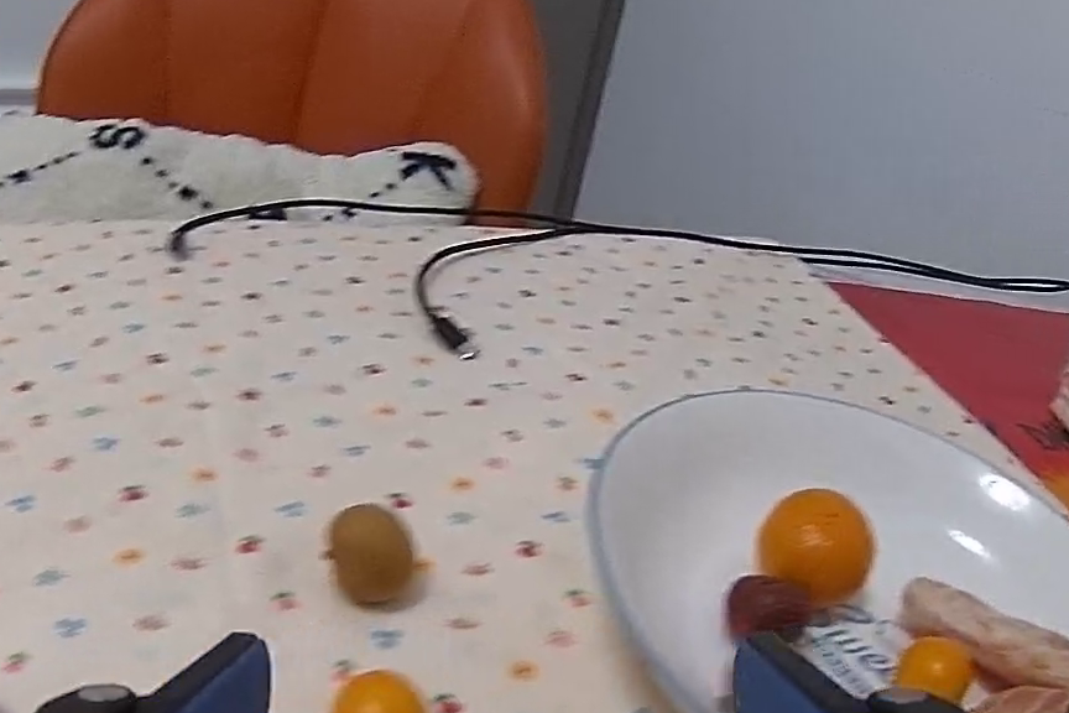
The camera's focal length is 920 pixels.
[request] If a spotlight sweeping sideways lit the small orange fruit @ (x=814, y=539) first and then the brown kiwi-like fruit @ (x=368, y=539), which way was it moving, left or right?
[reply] left
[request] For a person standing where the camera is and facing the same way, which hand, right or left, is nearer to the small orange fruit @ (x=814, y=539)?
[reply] right
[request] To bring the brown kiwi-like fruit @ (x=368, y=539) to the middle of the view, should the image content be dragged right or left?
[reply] right
